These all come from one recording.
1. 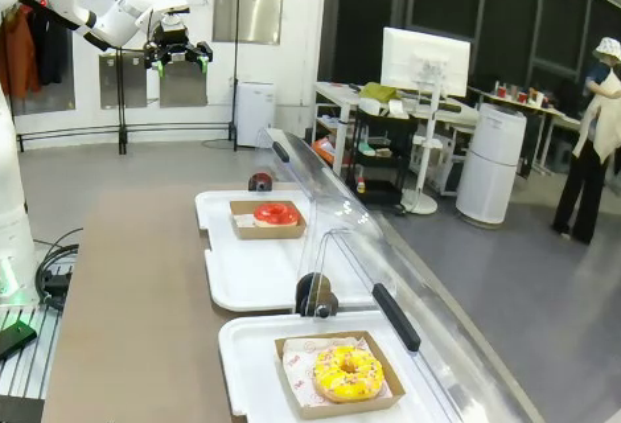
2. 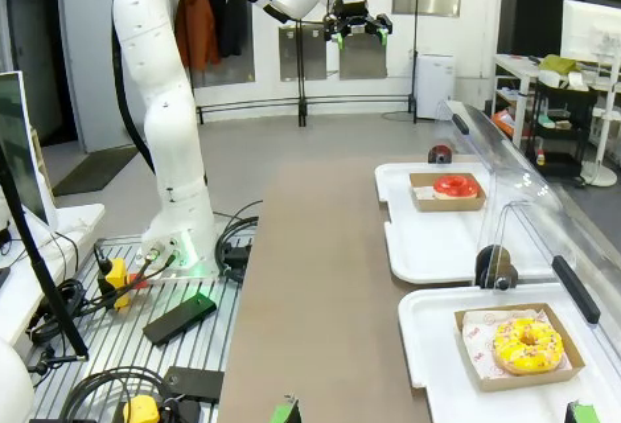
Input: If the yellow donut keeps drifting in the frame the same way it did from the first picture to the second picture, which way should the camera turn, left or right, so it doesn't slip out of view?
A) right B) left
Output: A) right
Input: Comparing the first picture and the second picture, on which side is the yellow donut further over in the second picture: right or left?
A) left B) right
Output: B) right
